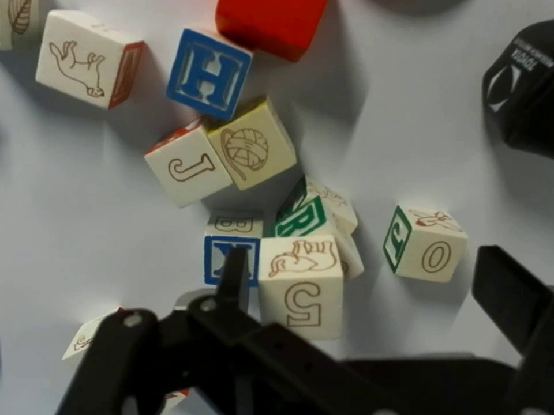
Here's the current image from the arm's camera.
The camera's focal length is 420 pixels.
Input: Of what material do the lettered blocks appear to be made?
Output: The lettered blocks appear to be made of wood.
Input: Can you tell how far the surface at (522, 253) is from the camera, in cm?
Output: 24.4 cm
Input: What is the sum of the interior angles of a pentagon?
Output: 540 degrees
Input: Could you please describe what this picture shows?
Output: The picture shows lettered and illustrated toy blocks scattered on a pale surface, along with a plain red block and dark gripper parts in view.
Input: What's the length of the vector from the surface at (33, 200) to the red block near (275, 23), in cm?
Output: 16.2 cm
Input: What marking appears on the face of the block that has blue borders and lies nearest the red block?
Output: It bears the letter H.
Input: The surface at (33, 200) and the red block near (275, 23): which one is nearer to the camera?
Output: the red block near (275, 23)
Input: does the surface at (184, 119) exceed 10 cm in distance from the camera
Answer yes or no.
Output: yes
